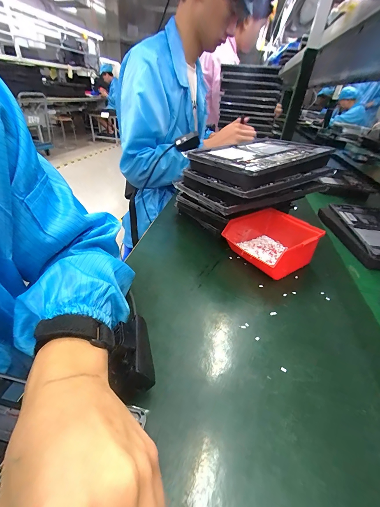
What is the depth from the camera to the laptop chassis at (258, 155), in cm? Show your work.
Edge pixels: (189, 160), (334, 151)
Real size across the view ≈ 29.2 cm
Size in the image = √((334 − 189)² + (160 − 151)²) = 145 px
Focal length ≈ 240 px
Depth = focal length × real size / size in the image = 240 × 29.2 / 145 = 48.3 cm
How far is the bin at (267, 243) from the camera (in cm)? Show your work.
Edge pixels: (230, 220), (309, 263)
Real size across the view ≈ 16.4 cm
Size in the image = √((309 − 230)² + (263 − 220)²) = 90 px
Depth = focal length × real size / size in the image = 240 × 16.4 / 90 = 43.7 cm
